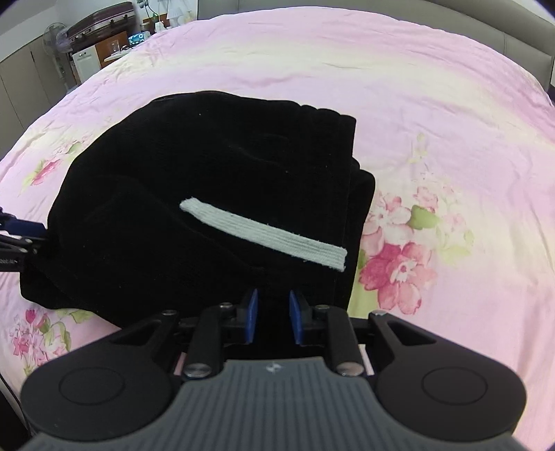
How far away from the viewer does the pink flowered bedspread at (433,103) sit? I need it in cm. 37.7 cm
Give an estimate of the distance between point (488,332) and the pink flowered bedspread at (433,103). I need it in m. 0.411 m
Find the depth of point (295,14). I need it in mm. 631 mm
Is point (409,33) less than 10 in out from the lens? no
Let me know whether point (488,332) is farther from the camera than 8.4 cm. yes
